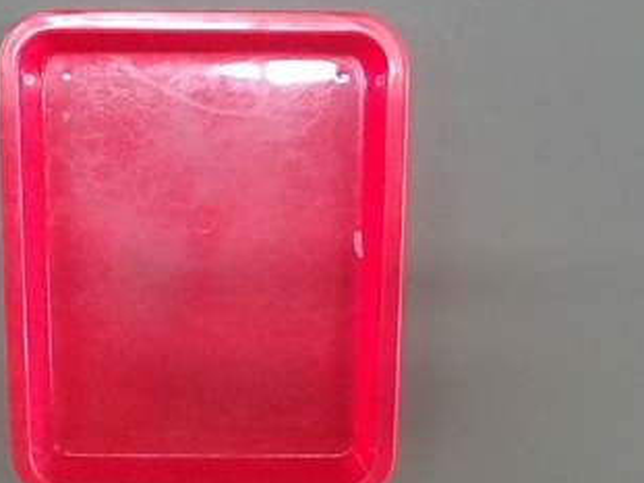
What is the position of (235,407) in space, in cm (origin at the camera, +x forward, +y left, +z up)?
(57.1, 6.3, -11.9)

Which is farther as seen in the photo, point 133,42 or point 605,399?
point 605,399

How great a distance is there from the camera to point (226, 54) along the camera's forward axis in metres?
0.534

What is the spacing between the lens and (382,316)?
0.553 metres

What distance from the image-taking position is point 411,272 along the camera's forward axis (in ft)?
1.872

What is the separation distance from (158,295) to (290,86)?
17.1cm

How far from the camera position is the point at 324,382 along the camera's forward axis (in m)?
0.575

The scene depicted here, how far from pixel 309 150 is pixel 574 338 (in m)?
0.233

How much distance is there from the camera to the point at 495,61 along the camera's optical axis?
0.555 meters

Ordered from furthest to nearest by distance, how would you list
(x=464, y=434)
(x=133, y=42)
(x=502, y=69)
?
(x=464, y=434)
(x=502, y=69)
(x=133, y=42)

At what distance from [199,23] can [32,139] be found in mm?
135

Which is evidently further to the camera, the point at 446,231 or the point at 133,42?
the point at 446,231

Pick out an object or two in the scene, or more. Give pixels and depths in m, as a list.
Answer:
- empty red tray [199,253]: 0.553 m

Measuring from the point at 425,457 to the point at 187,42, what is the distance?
33.8 cm

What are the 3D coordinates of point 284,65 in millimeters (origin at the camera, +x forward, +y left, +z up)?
(540, 26, 118)

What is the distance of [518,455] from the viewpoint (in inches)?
23.59

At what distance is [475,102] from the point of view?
55.8 centimetres

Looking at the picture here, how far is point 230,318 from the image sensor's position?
0.562m
